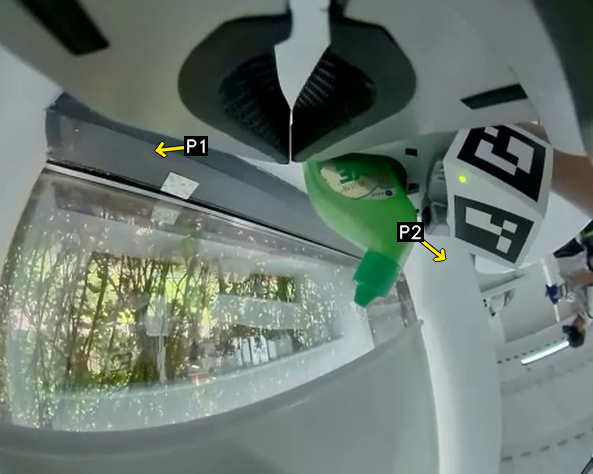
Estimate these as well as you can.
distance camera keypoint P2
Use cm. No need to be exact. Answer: 57cm
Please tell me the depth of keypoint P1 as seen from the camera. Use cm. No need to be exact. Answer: 21cm
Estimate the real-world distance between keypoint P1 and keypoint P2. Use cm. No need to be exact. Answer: 79cm
